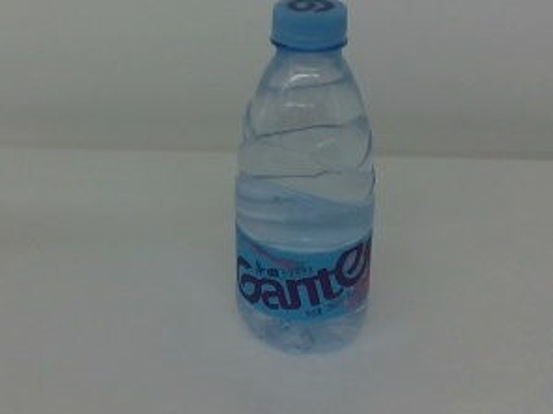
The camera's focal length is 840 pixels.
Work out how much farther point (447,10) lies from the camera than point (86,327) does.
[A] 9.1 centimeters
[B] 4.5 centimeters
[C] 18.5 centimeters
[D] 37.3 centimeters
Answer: C
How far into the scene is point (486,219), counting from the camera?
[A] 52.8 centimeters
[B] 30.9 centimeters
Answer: A
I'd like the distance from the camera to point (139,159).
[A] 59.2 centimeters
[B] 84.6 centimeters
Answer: A
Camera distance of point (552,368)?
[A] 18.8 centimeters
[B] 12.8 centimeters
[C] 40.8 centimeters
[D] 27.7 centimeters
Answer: C
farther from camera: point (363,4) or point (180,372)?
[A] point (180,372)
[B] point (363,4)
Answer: B
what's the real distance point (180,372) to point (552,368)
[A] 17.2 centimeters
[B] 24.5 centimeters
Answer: A
